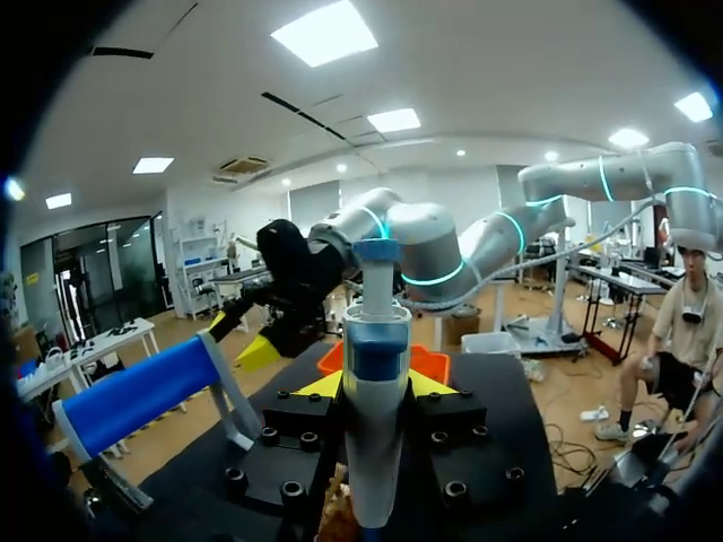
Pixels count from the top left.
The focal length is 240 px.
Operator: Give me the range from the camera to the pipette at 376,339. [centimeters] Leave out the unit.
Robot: 8.0
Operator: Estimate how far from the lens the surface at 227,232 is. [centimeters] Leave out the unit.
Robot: 450.6
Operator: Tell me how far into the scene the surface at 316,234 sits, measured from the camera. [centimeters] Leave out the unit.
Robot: 33.0
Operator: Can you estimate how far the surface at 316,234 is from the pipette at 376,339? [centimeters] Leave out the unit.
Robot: 27.7
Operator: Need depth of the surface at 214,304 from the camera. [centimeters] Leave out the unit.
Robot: 380.9
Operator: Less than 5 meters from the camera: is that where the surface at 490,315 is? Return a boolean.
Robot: true
